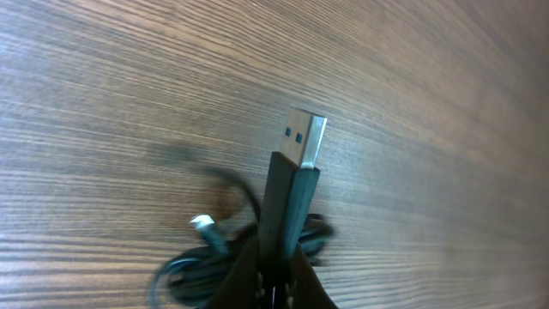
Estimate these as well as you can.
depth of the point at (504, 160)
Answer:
42.0 cm
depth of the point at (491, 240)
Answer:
44.5 cm
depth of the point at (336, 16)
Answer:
22.5 cm
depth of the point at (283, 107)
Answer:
21.4 cm
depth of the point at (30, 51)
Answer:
13.7 cm
